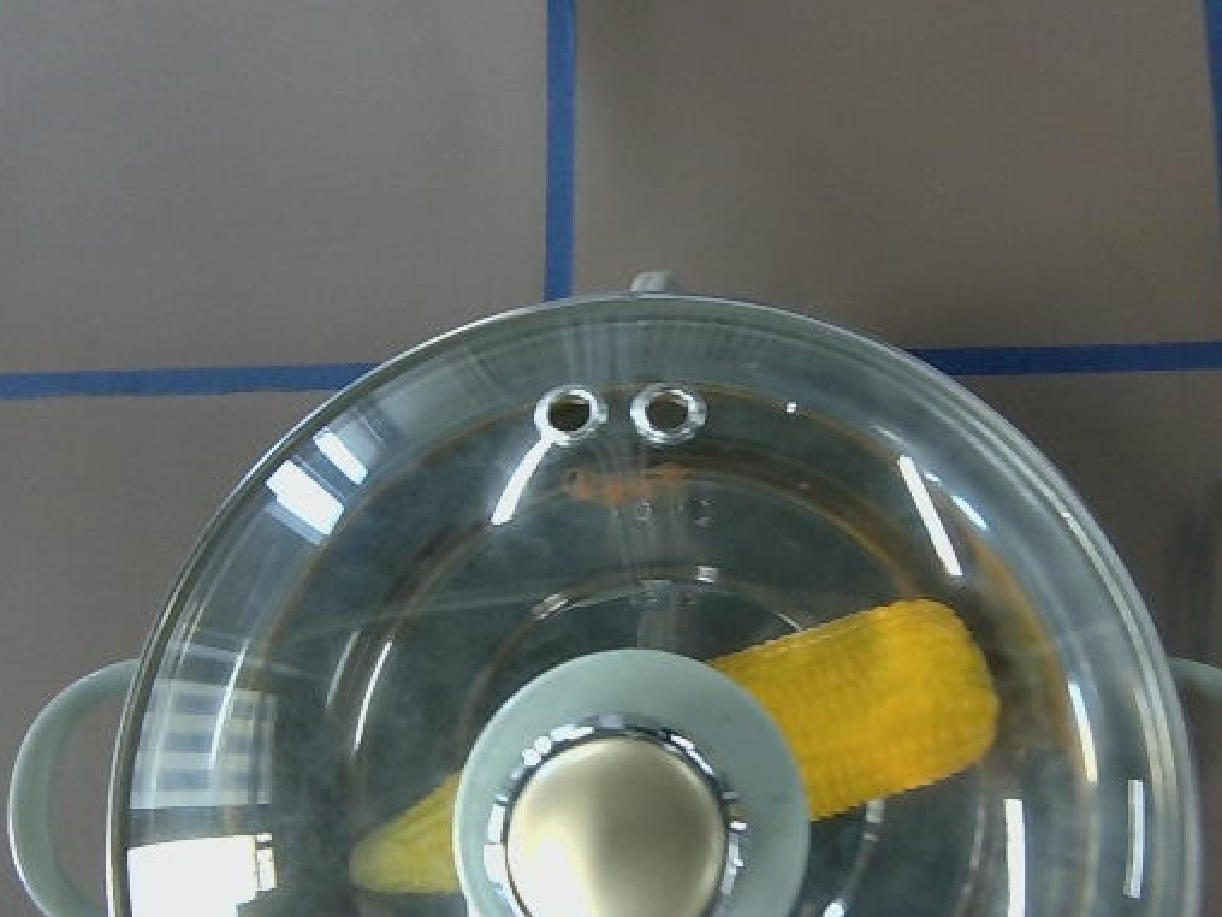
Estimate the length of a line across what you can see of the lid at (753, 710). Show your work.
Physical span ≈ 23.6 cm
Endpoints: (131, 710), (1177, 710)
Apparent span = 1177 − 131 = 1046 px
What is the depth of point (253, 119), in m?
0.418
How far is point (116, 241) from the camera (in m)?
0.415
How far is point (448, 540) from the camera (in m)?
0.304
